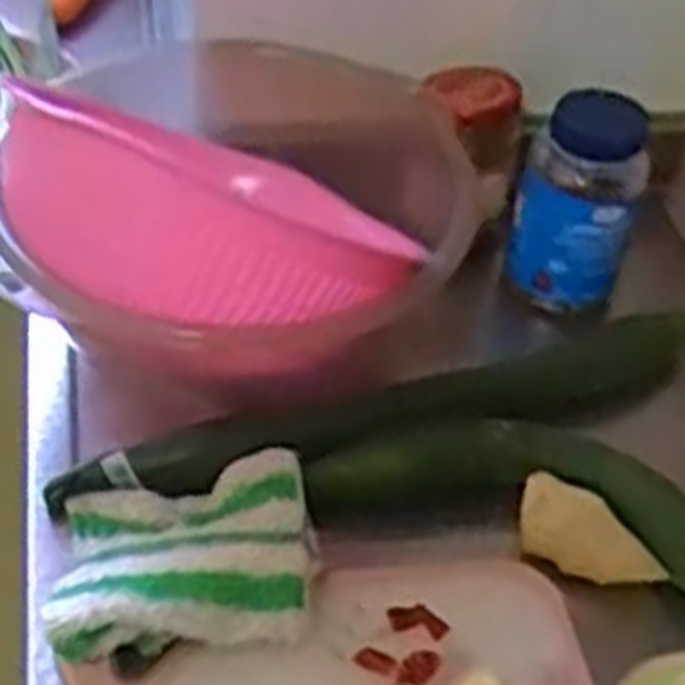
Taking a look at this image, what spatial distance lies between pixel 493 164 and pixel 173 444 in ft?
0.95

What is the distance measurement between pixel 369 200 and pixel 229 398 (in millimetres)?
222

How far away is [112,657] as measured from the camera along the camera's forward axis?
0.63 meters

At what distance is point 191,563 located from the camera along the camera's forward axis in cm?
65.9

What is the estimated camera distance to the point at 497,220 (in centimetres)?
86.3

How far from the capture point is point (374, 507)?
73.9cm

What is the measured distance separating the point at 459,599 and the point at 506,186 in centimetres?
30.4

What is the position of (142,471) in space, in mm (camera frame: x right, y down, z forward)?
(-106, 68, 709)

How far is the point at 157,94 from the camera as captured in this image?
0.96m

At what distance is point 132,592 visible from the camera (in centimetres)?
63.5

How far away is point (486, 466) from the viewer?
745 millimetres

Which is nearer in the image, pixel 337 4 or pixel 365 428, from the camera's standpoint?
pixel 365 428

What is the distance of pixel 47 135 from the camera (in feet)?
2.33

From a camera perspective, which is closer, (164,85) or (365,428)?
(365,428)

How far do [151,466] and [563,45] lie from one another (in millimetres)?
445

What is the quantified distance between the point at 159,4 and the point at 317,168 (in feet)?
0.79

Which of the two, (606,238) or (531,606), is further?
(606,238)

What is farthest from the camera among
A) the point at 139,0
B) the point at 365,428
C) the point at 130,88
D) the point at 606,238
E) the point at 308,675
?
the point at 139,0

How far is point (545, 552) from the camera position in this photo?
0.70m

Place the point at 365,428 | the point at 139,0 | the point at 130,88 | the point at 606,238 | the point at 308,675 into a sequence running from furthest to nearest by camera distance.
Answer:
the point at 139,0, the point at 130,88, the point at 606,238, the point at 365,428, the point at 308,675

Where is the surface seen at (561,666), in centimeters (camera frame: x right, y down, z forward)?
(10.5, 15.5, 64.7)

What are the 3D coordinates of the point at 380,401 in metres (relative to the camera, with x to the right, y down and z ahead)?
(0.020, 0.031, 0.713)

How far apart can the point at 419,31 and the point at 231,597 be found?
1.447ft
